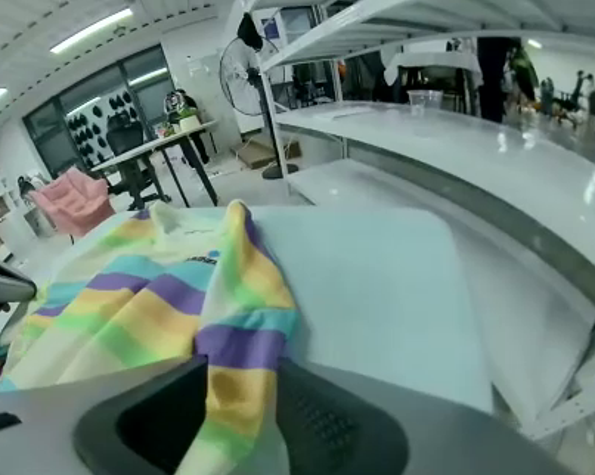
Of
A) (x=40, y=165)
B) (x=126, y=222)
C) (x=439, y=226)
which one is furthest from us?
(x=40, y=165)

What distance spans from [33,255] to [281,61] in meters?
4.27

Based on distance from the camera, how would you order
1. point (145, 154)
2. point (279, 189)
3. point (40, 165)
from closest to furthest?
point (145, 154) < point (279, 189) < point (40, 165)

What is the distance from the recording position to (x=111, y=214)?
1.77 meters

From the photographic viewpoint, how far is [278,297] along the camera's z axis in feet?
0.52

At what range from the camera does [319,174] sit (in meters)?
1.74

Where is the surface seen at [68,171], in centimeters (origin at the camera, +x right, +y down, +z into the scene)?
(-254.3, -82.9, 167.1)

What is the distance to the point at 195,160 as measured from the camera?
1389mm

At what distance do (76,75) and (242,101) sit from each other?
3534 millimetres

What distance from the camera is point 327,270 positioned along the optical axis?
19.7 centimetres

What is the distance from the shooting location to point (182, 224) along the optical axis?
0.30m

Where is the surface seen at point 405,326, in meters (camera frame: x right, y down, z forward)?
(0.074, 0.058, 0.143)

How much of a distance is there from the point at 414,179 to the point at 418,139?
90.2 centimetres

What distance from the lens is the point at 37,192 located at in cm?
131.4

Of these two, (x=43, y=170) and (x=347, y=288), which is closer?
(x=347, y=288)

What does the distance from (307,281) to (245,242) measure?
0.218ft

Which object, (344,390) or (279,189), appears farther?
(279,189)

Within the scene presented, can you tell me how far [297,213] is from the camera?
0.28m

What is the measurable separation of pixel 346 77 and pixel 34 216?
7363 mm

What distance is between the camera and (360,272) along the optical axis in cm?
19.0

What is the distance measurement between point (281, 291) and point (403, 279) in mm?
98

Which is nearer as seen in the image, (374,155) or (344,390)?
(344,390)

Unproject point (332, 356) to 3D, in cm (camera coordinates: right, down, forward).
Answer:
(2.5, 7.4, 13.3)
